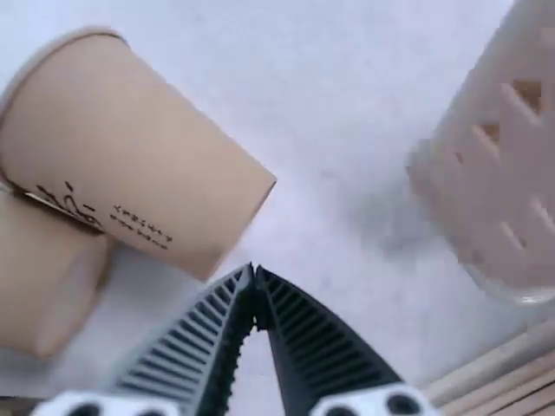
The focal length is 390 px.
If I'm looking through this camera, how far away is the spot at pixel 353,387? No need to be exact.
8 centimeters.
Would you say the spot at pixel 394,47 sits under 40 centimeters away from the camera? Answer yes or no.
Yes.
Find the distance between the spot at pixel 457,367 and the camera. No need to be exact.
It's roughly 18 centimeters from the lens.
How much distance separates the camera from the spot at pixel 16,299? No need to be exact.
Depth: 14 centimeters.
